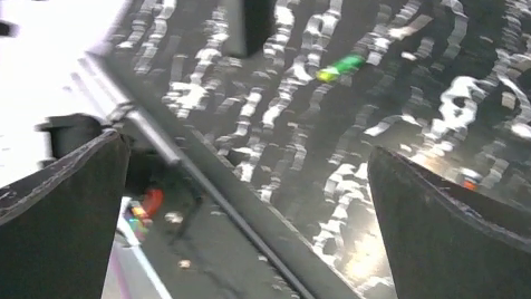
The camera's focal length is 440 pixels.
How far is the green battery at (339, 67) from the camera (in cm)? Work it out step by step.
True size ≈ 4.6 cm
Edge pixels: (319, 78), (361, 57)
Size in pixels = √((361 − 319)² + (78 − 57)²) = 47 px
Depth = focal length × true size / size in pixels = 440 × 4.6 / 47 = 43.1 cm
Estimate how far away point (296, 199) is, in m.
0.431
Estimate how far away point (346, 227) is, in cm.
39.1
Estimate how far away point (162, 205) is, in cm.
54.4
